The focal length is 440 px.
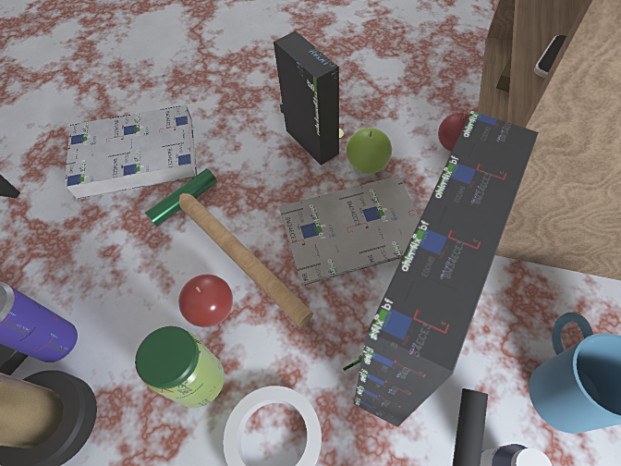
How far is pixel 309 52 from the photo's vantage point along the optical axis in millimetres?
563

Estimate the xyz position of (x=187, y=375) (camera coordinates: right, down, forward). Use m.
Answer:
(-0.117, 0.136, 0.420)

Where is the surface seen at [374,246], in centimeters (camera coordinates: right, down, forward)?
(8.8, 1.8, 59.5)

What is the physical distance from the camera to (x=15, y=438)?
43.1cm

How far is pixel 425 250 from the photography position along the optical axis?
0.959 feet

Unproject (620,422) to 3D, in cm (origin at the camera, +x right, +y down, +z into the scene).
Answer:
(28.3, 17.2, 38.9)

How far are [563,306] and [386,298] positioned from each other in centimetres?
38.9

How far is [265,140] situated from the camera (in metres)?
0.714

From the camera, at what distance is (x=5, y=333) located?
455 mm

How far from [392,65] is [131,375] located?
65.2 centimetres

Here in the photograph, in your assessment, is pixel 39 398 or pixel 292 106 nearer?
pixel 39 398

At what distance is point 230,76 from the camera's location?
31.31 inches

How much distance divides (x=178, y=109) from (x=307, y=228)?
30.1 centimetres

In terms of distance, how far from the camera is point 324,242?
603mm

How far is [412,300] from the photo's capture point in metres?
0.275

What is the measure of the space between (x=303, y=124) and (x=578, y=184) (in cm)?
37.0

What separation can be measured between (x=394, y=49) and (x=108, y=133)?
52.1cm

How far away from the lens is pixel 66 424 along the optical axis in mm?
479

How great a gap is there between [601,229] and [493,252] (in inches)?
11.26
